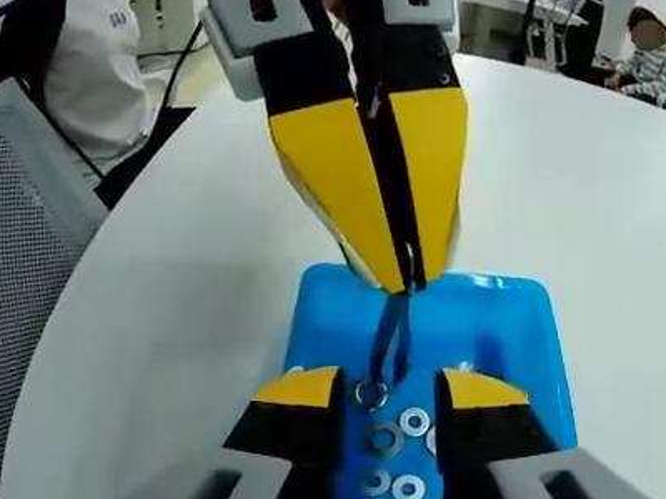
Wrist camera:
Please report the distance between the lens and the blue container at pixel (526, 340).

16 centimeters

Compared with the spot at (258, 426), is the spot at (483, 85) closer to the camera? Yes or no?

no

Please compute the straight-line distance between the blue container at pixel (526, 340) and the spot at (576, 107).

47 centimeters

